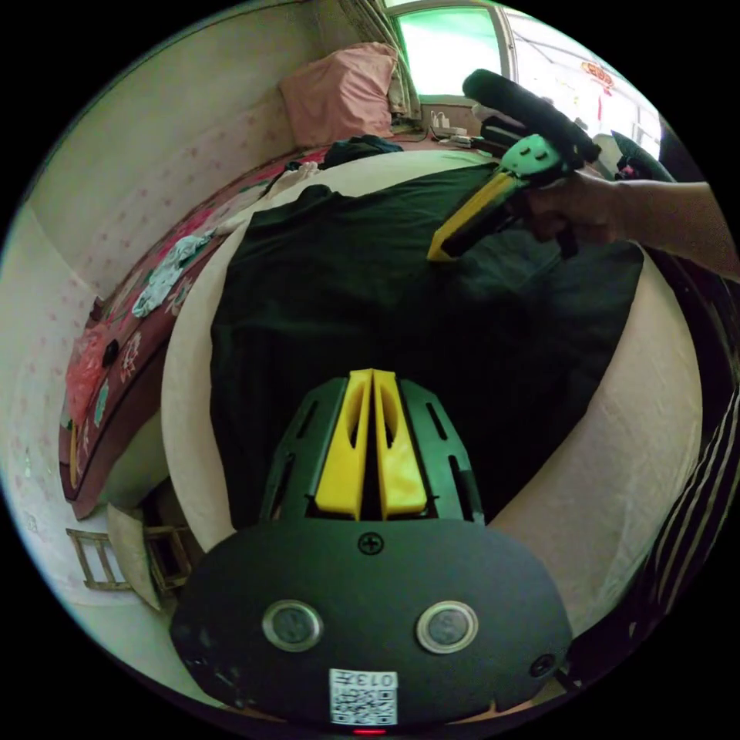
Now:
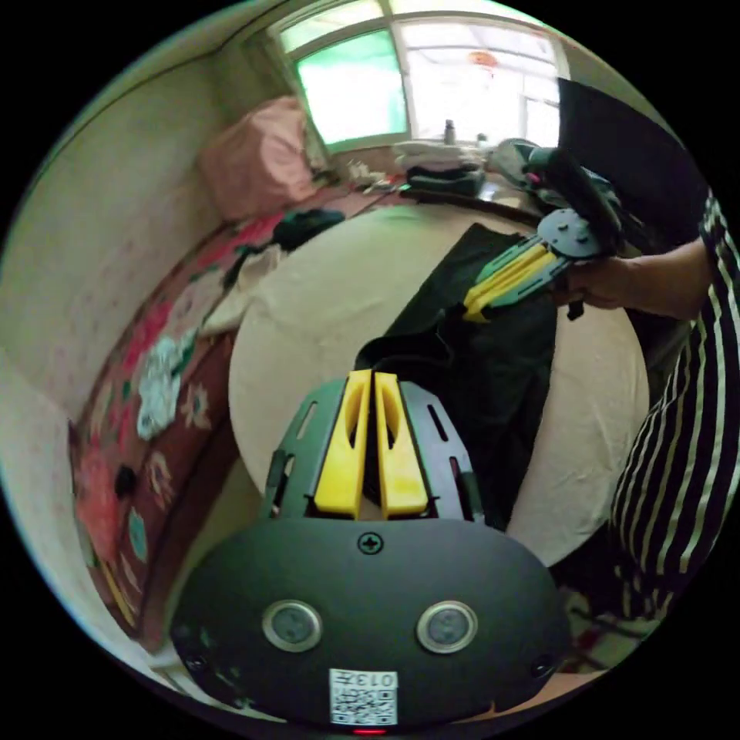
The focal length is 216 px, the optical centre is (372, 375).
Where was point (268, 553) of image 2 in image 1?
on the gripper
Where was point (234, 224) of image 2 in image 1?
[303, 150]
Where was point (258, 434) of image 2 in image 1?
[188, 323]
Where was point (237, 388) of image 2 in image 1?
[201, 278]
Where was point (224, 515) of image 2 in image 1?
hidden
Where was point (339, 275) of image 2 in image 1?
[353, 187]
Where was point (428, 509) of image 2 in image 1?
on the gripper
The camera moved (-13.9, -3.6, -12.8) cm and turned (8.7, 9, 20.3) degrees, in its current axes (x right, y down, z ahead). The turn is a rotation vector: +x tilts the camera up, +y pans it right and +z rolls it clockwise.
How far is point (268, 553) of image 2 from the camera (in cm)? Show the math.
Match in image 1: it moves with the camera, so can't triangulate
Depth by eye ≈ 4.0 cm
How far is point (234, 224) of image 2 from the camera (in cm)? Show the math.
Match in image 1: (303, 150)
Lens distortion: too large to triangulate
Depth by eye ≈ 134.3 cm
